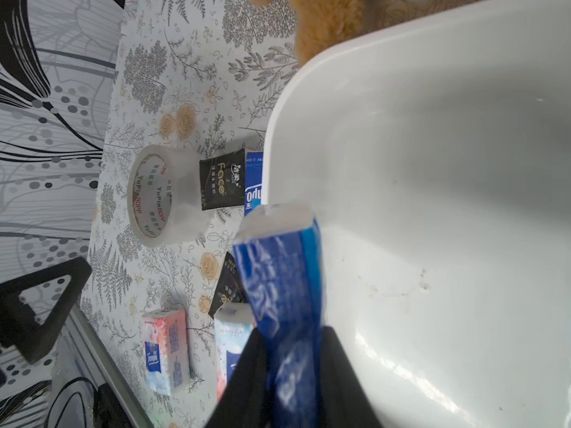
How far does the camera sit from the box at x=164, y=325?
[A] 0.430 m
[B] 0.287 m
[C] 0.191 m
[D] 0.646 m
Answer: B
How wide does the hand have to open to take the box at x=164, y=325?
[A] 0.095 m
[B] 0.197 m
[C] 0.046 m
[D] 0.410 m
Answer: C
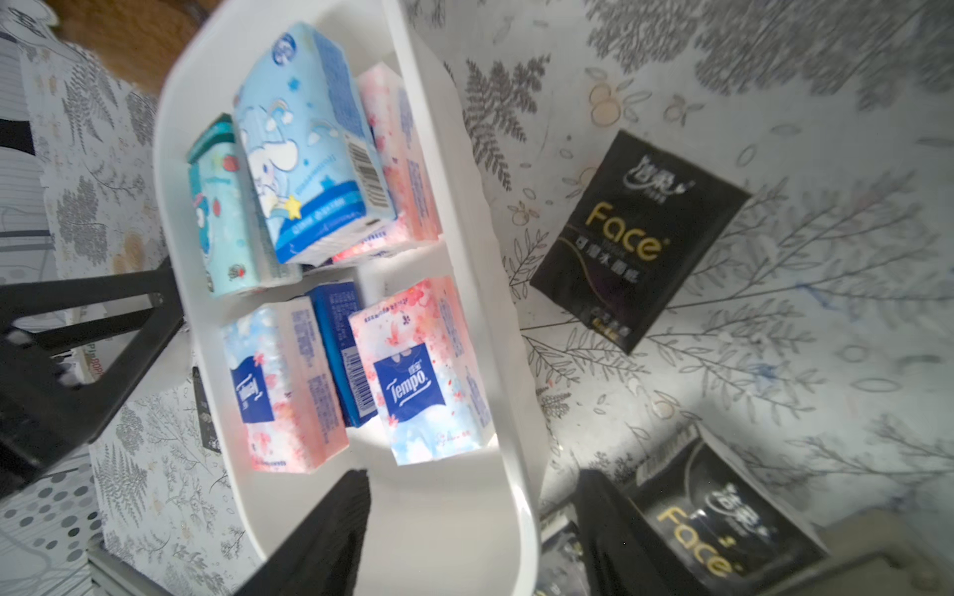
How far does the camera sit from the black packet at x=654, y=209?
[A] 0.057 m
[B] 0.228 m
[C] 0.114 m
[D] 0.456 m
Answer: C
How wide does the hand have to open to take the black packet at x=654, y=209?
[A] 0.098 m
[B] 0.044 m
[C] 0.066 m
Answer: B
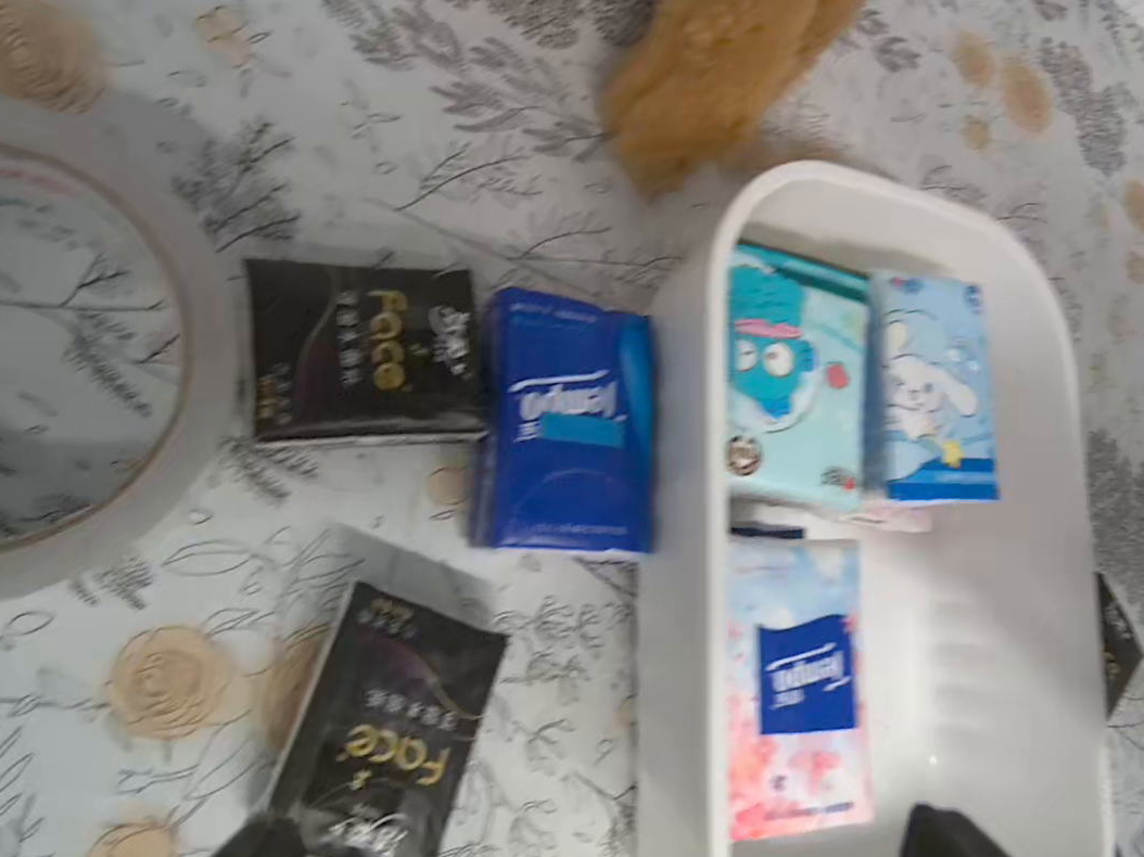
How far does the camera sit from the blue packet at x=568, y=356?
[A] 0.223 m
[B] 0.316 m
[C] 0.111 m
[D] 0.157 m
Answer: A
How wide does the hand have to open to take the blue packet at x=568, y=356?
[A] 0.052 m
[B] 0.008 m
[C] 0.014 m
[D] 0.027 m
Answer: A
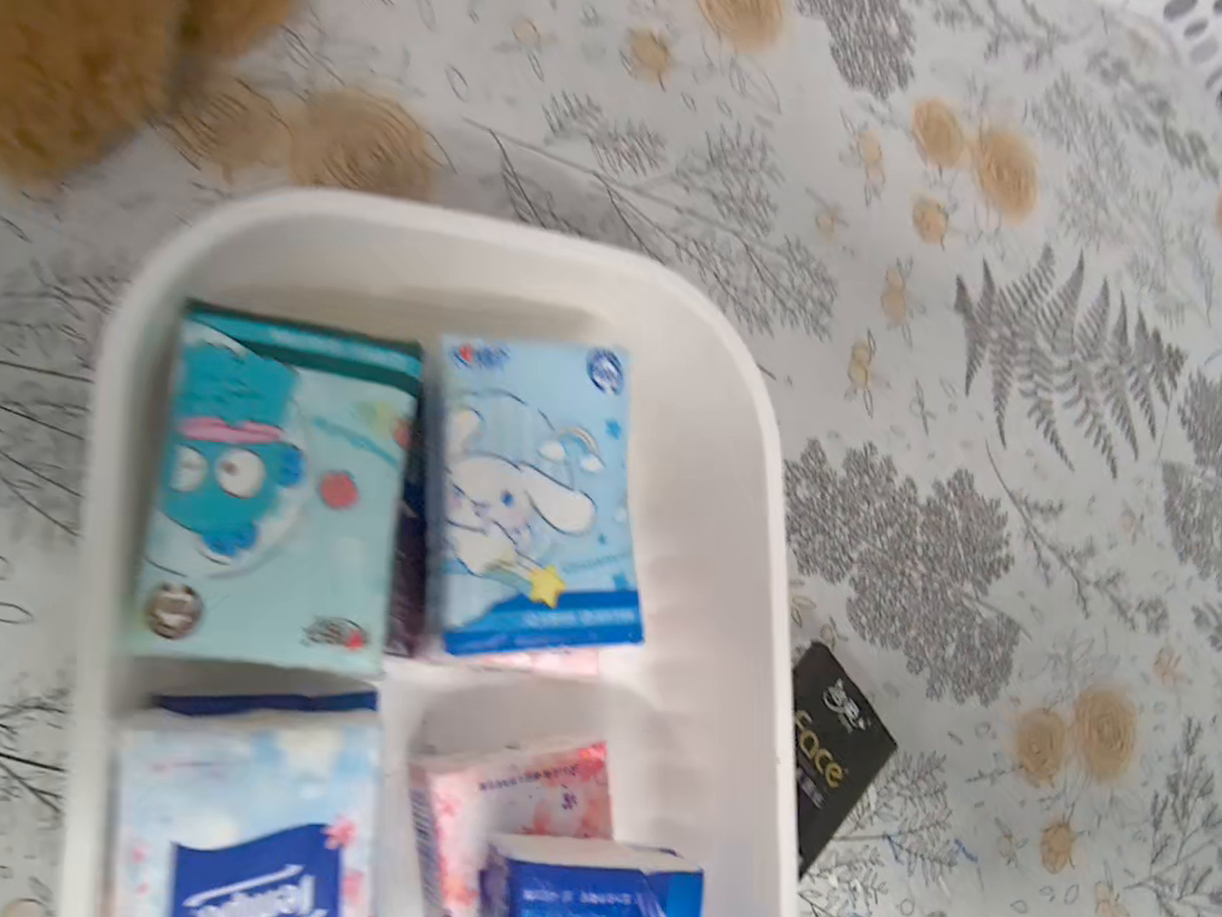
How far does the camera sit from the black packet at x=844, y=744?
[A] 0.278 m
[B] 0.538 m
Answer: A
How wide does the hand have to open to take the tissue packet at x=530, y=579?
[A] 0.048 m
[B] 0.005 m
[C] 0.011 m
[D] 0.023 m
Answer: A
